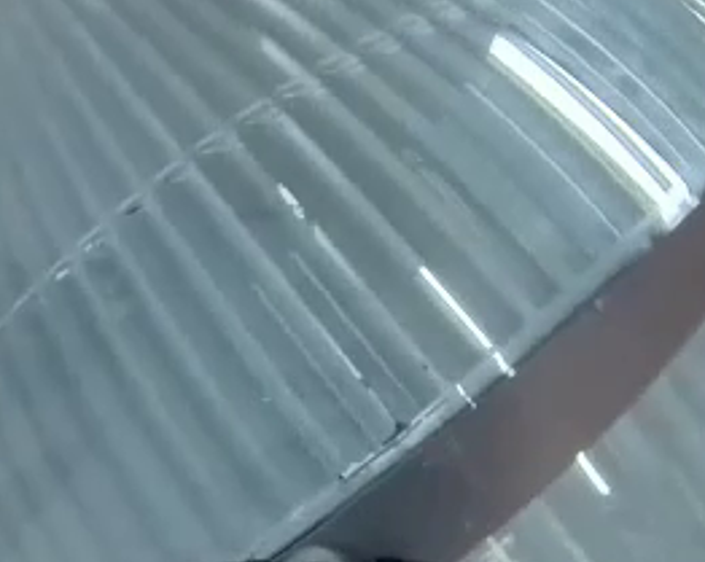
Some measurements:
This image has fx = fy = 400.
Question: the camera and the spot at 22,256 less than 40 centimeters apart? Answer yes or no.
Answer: Yes.

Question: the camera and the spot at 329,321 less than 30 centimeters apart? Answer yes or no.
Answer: Yes.

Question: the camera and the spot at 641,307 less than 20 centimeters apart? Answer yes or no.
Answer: Yes.

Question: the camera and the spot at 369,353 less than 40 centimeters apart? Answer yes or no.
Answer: Yes.

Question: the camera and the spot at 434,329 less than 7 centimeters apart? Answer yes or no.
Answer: No.

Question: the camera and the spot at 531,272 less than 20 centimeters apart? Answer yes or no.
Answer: Yes.

